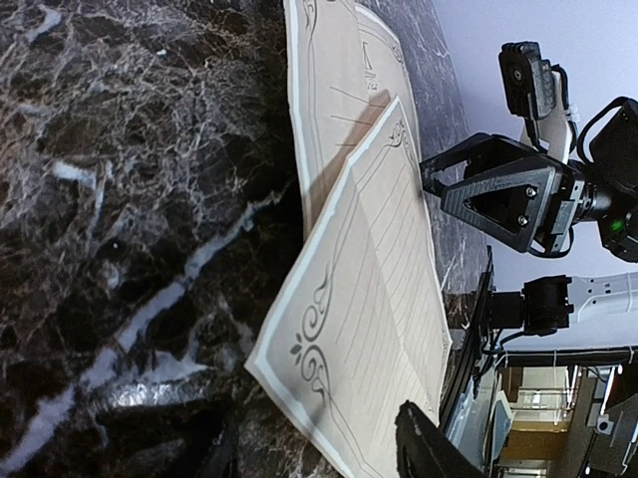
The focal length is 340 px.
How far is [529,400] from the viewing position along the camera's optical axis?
3.966 m

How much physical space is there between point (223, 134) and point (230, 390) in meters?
0.080

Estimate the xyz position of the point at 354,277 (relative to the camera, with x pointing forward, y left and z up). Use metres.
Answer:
(0.143, -0.018, -0.015)

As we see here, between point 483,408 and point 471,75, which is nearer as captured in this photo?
point 483,408

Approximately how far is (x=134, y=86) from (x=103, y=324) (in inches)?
2.41

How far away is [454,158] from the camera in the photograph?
9.28 inches

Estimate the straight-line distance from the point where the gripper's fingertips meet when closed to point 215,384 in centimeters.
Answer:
3.2

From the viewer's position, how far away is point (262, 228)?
0.377 feet

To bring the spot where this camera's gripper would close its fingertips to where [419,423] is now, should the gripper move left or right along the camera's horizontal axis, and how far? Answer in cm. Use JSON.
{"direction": "right", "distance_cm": 2.6}

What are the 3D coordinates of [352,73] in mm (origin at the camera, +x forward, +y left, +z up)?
(158, -21, 84)

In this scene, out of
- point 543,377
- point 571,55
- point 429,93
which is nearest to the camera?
point 429,93

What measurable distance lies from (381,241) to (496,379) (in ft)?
2.504

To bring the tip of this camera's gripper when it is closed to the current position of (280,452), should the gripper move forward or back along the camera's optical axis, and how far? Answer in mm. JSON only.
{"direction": "forward", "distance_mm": 19}

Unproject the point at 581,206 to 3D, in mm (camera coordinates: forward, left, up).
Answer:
(221, -225, 28)

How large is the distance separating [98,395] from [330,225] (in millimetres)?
90

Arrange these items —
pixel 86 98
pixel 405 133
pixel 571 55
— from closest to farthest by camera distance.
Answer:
pixel 86 98
pixel 405 133
pixel 571 55

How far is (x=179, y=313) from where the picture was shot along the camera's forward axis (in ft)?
0.282

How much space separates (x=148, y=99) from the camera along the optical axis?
81 mm

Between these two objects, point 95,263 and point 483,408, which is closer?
point 95,263

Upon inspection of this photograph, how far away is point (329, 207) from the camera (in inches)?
4.68

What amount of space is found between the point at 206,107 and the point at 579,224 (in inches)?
29.15

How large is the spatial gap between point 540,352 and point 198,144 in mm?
873

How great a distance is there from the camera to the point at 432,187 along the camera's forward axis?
0.798 ft

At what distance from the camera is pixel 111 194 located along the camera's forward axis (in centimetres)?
7.2

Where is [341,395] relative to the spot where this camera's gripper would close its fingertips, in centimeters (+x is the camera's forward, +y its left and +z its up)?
(3.4, -1.0, -0.8)

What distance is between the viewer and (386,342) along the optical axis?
177 mm

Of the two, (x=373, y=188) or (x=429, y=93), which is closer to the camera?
(x=373, y=188)
